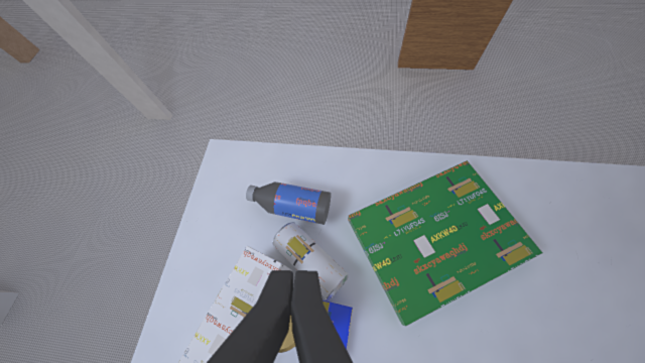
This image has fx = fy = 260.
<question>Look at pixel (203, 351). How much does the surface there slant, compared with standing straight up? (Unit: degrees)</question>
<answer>90°</answer>
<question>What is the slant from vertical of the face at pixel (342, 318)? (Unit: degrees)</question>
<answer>90°</answer>
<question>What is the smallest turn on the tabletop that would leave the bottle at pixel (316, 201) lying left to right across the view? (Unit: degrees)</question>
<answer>13°</answer>
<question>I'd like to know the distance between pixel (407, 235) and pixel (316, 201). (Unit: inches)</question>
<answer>6 inches</answer>
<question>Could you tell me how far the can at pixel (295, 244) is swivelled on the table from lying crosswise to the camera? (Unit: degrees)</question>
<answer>44°</answer>
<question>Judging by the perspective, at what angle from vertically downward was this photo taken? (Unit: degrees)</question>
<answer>25°</answer>
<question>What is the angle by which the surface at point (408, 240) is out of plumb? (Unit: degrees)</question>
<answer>90°</answer>
